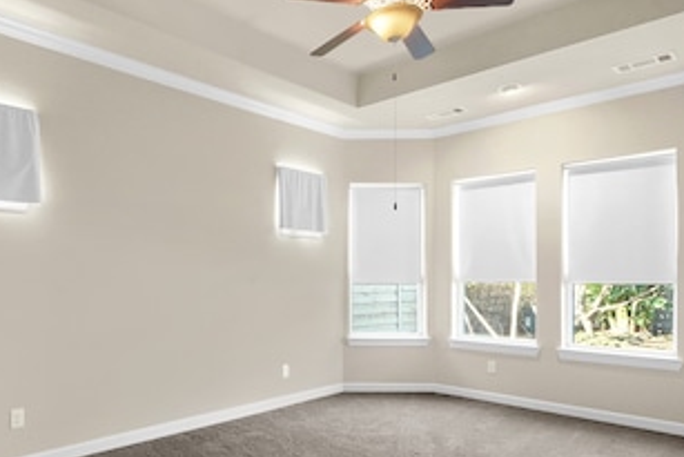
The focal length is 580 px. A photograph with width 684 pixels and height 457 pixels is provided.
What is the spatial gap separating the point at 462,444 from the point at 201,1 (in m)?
3.66

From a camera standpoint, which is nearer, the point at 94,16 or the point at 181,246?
the point at 94,16

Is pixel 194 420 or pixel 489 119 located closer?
pixel 194 420

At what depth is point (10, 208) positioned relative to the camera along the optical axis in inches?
136

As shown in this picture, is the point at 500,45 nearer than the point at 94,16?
No

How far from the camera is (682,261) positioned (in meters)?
4.80

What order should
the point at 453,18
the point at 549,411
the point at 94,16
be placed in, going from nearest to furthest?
the point at 94,16 → the point at 453,18 → the point at 549,411

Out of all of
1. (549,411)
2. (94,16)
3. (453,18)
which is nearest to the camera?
(94,16)

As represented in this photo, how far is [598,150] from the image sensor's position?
5.27 m

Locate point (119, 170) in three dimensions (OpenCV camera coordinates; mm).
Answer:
(-1632, -409, 4108)

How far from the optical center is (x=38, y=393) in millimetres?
3522

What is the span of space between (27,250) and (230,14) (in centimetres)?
217

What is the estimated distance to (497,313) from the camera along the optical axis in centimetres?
589

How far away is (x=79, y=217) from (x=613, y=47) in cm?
385

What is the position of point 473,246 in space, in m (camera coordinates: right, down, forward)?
(1.29, 0.21, 6.02)

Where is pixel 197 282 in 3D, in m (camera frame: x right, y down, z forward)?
(-1.20, 0.45, 4.60)

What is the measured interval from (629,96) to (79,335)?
472cm

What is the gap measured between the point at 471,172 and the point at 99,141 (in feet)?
11.8

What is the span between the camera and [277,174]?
17.6ft

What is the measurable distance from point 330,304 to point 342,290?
0.23 meters

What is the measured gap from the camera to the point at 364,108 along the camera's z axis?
5.55 meters

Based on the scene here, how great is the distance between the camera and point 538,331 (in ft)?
18.0

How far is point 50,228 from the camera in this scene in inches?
145
